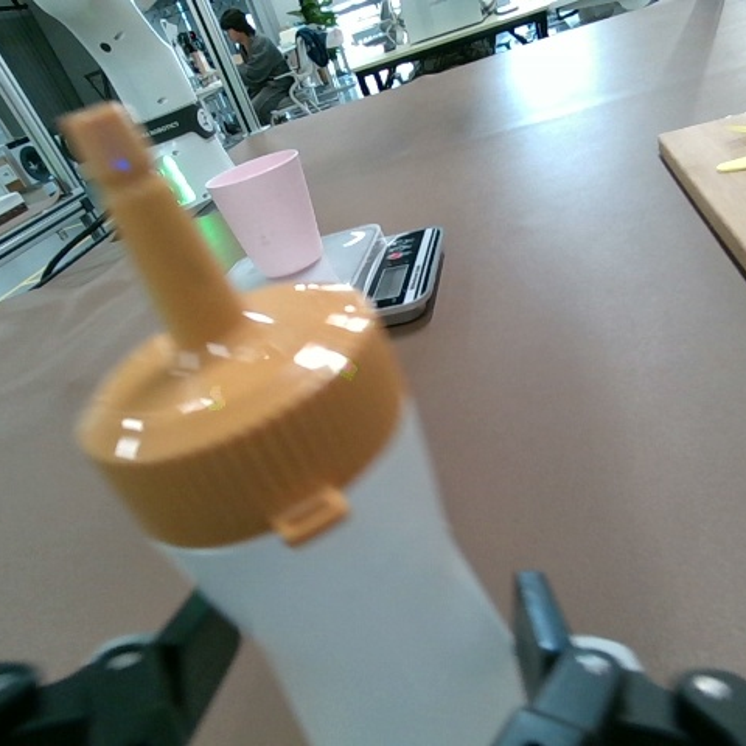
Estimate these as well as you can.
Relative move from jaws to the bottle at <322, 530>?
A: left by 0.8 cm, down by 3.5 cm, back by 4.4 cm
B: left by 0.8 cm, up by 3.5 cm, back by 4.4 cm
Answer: B
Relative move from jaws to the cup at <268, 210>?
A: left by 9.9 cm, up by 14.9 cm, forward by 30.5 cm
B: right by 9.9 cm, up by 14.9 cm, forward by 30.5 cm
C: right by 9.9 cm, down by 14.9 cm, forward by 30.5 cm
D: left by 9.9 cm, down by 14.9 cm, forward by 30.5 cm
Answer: A
